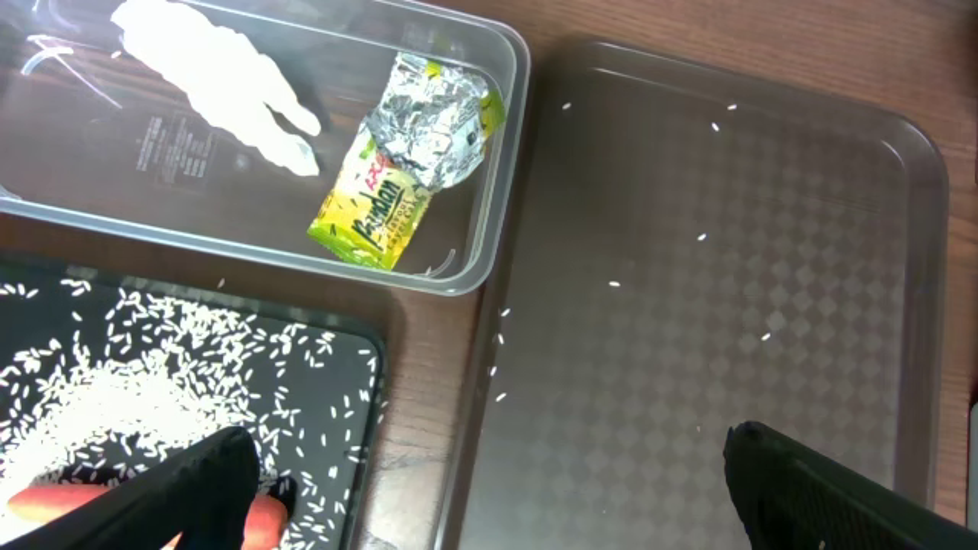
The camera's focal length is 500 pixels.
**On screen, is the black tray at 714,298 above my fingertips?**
Yes.

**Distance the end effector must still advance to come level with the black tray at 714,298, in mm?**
Still 212 millimetres.

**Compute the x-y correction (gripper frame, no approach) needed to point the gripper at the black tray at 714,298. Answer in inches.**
Go 5.7 inches to the right and 3.3 inches down.

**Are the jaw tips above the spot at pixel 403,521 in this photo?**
Yes.

